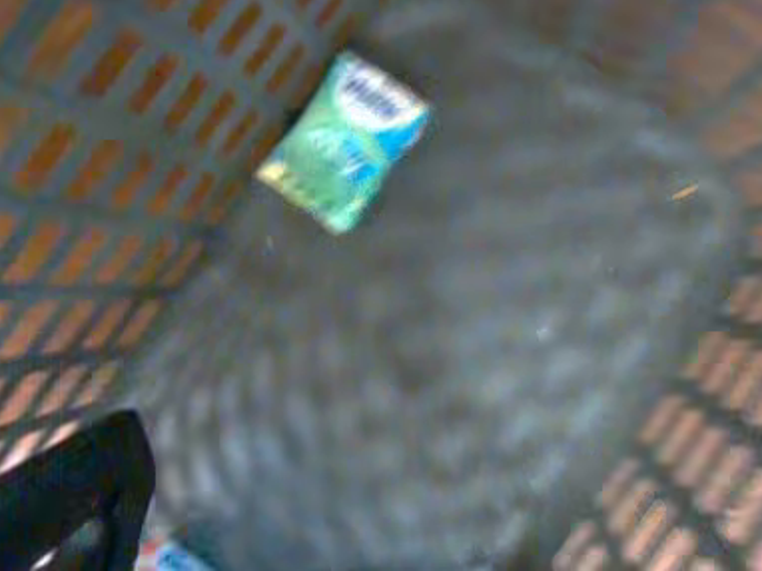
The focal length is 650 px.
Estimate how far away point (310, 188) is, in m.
0.31
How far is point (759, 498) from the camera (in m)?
0.21
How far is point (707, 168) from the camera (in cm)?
32.9
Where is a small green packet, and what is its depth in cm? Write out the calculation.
Position in the image: (346, 136)
Edges: (302, 208), (392, 76)
Span in the image = sqrt((392 - 302)^2 + (208 - 76)^2) = 160 px
Real span: about 7.8 cm
Depth = focal length * real span / span in the image = 650 * 7.8 / 160 = 31.7 cm
